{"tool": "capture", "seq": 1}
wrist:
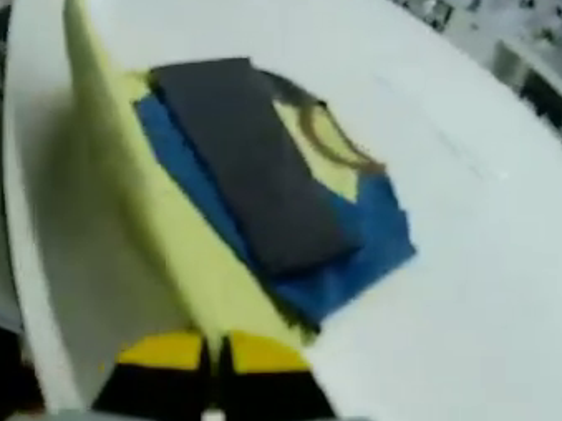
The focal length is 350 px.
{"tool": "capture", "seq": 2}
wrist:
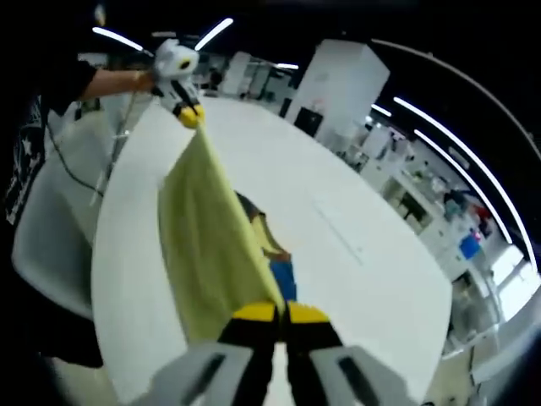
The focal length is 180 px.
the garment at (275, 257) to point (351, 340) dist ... 22.0 cm.
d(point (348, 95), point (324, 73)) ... 57.7 cm.
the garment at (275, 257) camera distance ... 33.1 cm.
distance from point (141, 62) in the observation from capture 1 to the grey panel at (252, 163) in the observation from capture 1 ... 21.8 cm.
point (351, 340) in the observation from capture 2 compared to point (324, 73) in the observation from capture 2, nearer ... Point (351, 340) in the observation from capture 2.
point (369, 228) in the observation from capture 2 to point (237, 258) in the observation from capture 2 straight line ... 56.0 cm.
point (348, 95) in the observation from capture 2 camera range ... 218.6 cm.
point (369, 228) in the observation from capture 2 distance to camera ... 56.8 cm.
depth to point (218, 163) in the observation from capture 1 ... 31.1 cm.
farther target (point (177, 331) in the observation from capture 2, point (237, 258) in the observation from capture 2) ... Point (177, 331) in the observation from capture 2.
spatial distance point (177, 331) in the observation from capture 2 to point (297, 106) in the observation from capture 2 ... 335.9 cm.
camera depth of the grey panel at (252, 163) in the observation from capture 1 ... 32.4 cm.
